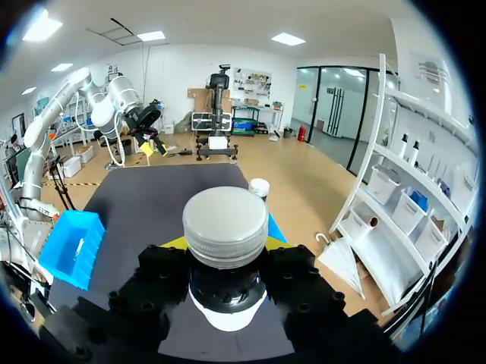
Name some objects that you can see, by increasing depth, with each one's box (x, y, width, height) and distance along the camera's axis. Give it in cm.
white umbrella: [317, 237, 48, 62]; 102.7 cm
white plastic basket: [346, 209, 26, 33]; 103.9 cm
cardboard box: [188, 88, 44, 24]; 355.6 cm
white pegboard: [233, 67, 39, 31]; 389.8 cm
red fire extinguisher: [298, 126, 8, 16]; 397.6 cm
cardboard box: [245, 99, 14, 6]; 413.8 cm

